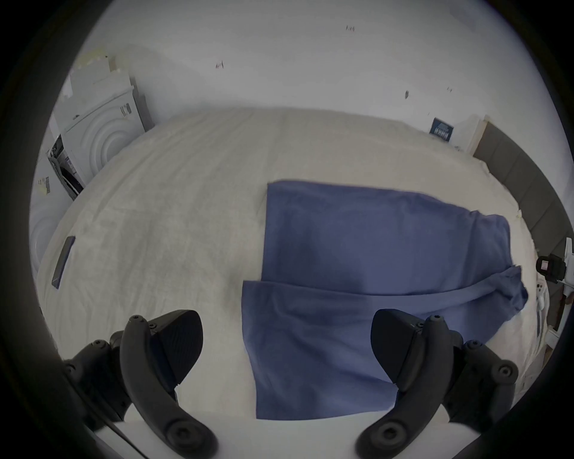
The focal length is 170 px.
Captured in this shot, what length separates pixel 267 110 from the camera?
0.61 m

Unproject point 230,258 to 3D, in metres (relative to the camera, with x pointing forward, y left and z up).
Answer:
(0.200, 0.070, -0.035)

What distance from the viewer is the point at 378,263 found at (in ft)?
0.64

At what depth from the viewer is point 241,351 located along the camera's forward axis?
140 mm

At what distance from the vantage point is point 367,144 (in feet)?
1.31

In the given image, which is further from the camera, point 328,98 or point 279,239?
point 328,98

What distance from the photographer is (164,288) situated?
173 millimetres

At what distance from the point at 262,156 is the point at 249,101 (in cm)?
67.9

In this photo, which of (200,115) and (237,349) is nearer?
(237,349)

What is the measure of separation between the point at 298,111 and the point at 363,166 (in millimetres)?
461

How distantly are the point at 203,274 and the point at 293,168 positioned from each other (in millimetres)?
239

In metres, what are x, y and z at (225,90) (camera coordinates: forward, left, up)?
(0.675, 0.334, 0.757)

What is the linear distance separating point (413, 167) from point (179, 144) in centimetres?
68.7

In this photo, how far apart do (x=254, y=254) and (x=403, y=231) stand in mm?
223

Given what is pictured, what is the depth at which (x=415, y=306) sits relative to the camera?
160mm

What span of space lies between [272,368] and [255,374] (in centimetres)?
1.9

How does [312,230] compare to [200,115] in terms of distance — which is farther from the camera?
[200,115]

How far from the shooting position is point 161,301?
163 millimetres

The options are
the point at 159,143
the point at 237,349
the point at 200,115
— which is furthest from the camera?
the point at 200,115

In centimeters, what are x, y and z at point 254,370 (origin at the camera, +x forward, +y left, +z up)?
(12.8, 3.3, -14.1)

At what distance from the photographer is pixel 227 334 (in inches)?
5.89

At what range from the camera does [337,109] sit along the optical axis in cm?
70.5

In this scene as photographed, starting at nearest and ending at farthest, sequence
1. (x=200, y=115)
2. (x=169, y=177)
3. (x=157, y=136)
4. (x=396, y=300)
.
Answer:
(x=396, y=300) → (x=169, y=177) → (x=157, y=136) → (x=200, y=115)
